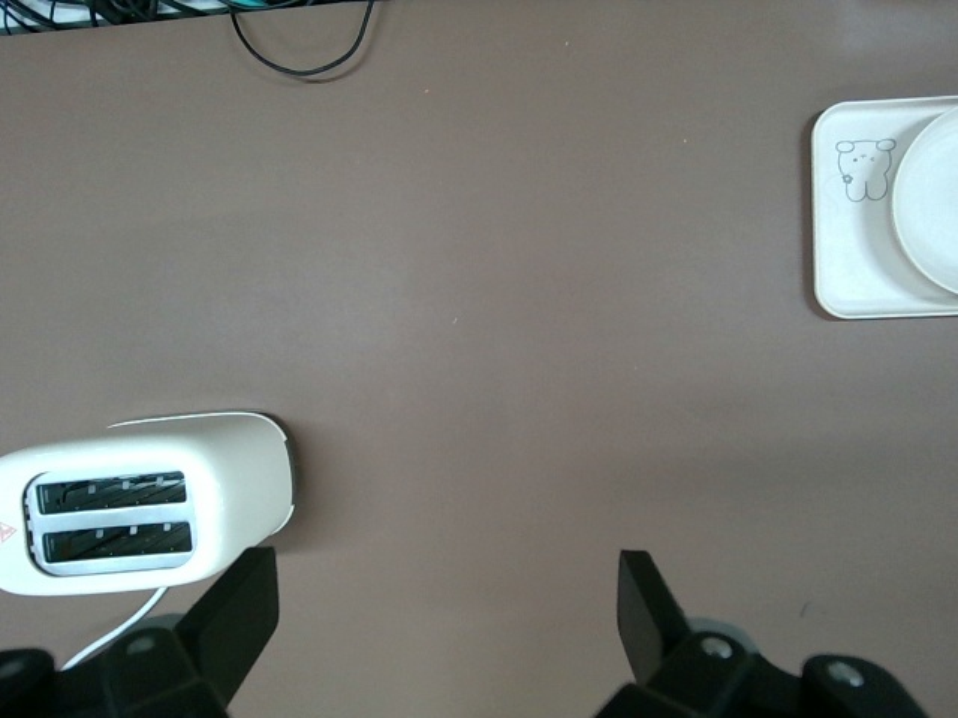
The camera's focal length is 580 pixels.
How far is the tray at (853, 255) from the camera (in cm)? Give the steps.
Real size: about 22.1 cm
Edges: (884, 100), (884, 316)
Apparent size = 316 - 100 = 216 px
Depth = focal length * real size / apparent size = 580 * 22.1 / 216 = 59.3 cm
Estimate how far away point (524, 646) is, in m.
0.62
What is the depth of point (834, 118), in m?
0.59
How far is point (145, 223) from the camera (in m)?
0.63
